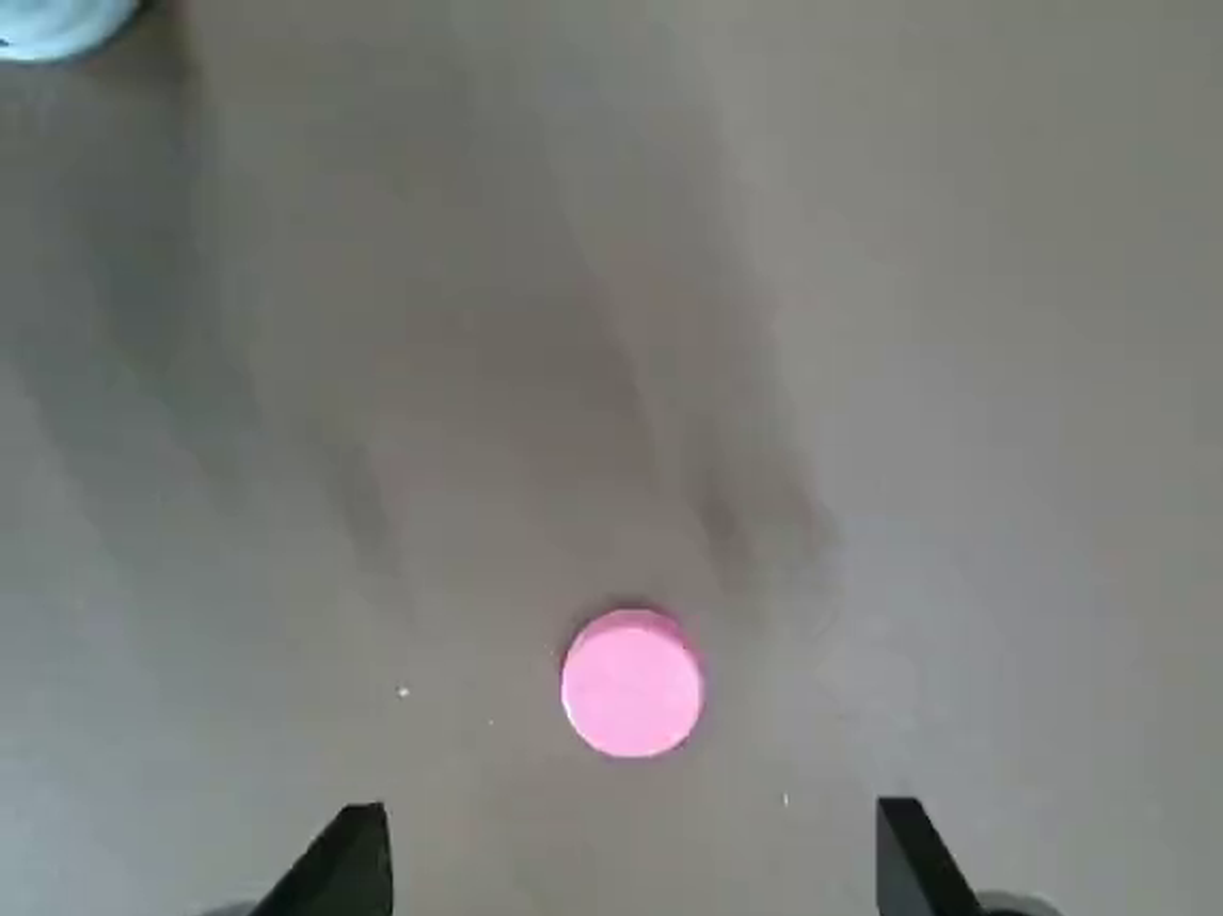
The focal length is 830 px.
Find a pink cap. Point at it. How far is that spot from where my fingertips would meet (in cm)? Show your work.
Where the fingertips would meet: pixel (640, 805), depth ~ 15.6 cm
Pink cap: pixel (632, 686), depth ~ 22.4 cm
Forward = object depth - fingertip depth = 22.4 - 15.6 = 6.8 cm
Right of the fingertips ~ -0.6 cm
Down from the fingertips ~ -0.9 cm
Total distance = sqrt(forward**2 + right**2 + down**2) = sqrt(6.8**2 + (-0.6)**2 + (-0.9)**2) = 6.9 cm
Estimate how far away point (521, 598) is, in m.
0.230
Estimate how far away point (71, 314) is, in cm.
21.3
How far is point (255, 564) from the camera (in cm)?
22.8
